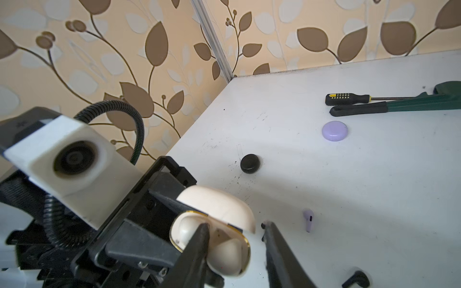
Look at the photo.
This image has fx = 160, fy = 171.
Which is the farther of the lavender earbud at 308,219 and the case at 224,246 from the gripper's fingertips?
=> the lavender earbud
Someone wants to drag the black earbud at 356,279 to the case at 224,246. Do they drag it right or left in the picture?
=> left
If someone dragged the black earbud at 356,279 to the case at 224,246, would that drag bring the object closer to the camera or farther from it?
=> closer
